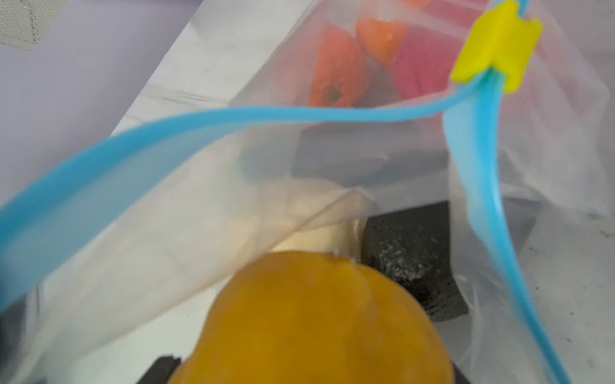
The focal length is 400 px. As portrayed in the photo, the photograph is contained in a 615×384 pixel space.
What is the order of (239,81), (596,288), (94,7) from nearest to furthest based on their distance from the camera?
(596,288) → (239,81) → (94,7)

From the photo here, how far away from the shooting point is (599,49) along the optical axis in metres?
0.193

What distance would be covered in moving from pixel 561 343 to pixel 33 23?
16.25 inches

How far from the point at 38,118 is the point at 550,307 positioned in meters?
0.570

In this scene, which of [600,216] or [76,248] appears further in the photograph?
[600,216]

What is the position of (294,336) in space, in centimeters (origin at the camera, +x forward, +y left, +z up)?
(7.2, 0.2, -2.3)

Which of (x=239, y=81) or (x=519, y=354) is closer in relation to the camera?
(x=519, y=354)

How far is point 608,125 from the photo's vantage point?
0.184 meters

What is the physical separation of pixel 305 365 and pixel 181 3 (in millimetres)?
516

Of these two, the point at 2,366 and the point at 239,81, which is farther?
the point at 239,81

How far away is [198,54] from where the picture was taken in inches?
16.73

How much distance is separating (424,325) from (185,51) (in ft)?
1.438

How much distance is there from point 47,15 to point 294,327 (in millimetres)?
370

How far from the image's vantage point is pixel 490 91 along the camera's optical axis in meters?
0.072

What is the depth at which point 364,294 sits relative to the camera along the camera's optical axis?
3.08 inches

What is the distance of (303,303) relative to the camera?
0.075 meters

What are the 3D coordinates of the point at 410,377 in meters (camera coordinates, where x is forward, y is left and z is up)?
(0.073, -0.018, -0.029)

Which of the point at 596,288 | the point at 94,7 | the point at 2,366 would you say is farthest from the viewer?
the point at 94,7

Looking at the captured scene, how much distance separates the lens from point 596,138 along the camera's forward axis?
0.185 m

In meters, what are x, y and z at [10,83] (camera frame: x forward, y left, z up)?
(0.458, 0.357, 0.123)

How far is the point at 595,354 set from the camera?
0.554 feet

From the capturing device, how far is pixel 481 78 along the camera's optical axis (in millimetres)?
75

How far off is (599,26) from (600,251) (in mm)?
105
